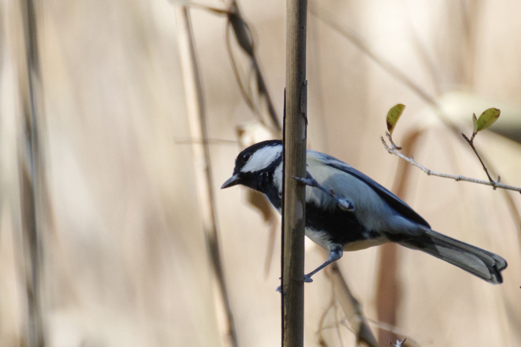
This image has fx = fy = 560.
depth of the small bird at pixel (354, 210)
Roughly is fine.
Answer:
I'd estimate 0.25 metres.
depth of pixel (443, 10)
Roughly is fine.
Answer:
I'd estimate 0.35 metres.
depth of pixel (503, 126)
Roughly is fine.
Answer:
I'd estimate 0.28 metres.
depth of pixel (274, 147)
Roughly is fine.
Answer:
I'd estimate 0.27 metres.
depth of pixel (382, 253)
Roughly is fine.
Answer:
I'd estimate 0.36 metres.
